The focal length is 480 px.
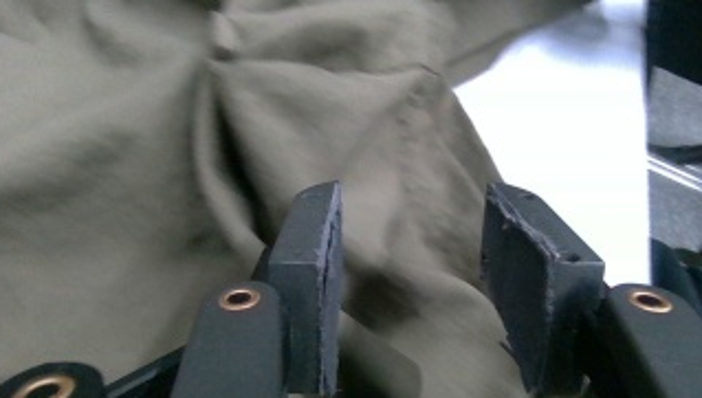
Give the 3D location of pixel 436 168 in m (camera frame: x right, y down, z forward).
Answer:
(0.035, -0.012, 0.190)

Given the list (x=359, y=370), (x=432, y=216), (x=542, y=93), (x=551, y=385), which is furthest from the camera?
(x=542, y=93)

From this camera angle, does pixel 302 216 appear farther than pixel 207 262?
No

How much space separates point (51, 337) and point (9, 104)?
9.0 centimetres

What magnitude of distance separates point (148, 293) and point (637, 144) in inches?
9.27

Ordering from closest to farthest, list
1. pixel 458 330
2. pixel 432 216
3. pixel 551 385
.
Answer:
1. pixel 551 385
2. pixel 458 330
3. pixel 432 216

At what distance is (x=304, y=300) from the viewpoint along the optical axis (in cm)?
7.6

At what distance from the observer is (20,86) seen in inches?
6.78

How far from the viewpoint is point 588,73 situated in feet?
0.865

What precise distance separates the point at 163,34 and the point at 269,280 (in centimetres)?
15.8

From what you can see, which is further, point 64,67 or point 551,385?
point 64,67

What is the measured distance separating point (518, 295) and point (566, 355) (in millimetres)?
13

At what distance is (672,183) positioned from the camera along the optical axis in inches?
41.44

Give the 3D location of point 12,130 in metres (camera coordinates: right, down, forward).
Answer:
(-0.109, -0.022, 0.158)

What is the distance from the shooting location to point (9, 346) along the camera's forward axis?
11.8cm

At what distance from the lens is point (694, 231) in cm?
98.1

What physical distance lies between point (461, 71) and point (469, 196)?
8.2cm

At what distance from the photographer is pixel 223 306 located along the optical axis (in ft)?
0.225

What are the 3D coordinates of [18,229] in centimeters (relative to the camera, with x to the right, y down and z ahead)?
(-9.4, 0.9, 13.9)

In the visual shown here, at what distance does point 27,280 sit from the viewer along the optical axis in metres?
0.132

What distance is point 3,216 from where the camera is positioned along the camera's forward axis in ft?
0.447

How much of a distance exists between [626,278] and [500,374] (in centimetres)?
8.2

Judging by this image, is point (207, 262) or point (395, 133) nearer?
point (207, 262)
